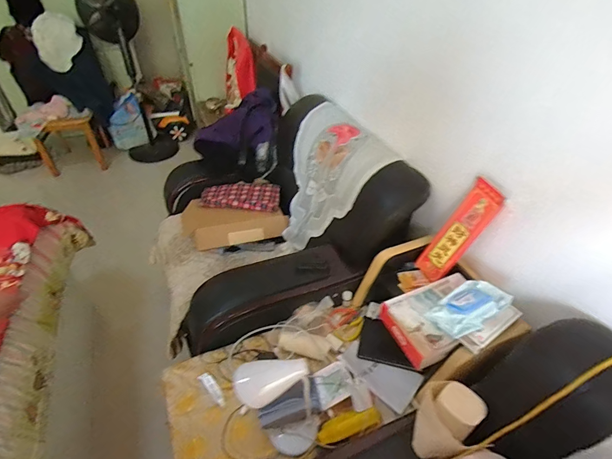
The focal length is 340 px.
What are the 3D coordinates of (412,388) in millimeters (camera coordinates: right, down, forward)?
(286, 430, 920)

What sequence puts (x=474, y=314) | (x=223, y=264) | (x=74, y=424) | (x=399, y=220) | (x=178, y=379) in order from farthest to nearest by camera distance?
(x=74, y=424)
(x=223, y=264)
(x=399, y=220)
(x=178, y=379)
(x=474, y=314)

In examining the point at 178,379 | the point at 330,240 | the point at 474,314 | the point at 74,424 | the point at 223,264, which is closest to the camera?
the point at 474,314

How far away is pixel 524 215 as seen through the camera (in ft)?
2.852

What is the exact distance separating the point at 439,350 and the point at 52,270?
1.200 metres

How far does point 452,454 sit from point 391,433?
0.476ft

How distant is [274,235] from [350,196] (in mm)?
391

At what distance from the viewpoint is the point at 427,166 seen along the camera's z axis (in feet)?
3.637

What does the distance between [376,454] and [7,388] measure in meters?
0.842

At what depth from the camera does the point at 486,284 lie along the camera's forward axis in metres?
0.856

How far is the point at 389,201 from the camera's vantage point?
1.078 metres

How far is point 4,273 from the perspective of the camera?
0.949 metres

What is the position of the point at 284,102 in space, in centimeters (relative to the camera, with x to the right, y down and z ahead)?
(-10.2, -61.3, 164.5)

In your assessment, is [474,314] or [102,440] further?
[102,440]

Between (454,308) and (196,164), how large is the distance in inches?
48.19

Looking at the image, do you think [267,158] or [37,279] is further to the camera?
[267,158]

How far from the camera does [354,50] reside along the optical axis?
1524 millimetres

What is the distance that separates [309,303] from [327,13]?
1.295 metres

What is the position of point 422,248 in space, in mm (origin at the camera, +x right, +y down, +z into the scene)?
(360, 59, 1054)

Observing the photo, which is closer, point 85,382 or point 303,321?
point 303,321

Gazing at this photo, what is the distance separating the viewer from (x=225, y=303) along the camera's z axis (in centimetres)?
105.1

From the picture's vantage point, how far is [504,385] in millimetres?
717

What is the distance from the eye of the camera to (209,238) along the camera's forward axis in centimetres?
134.6
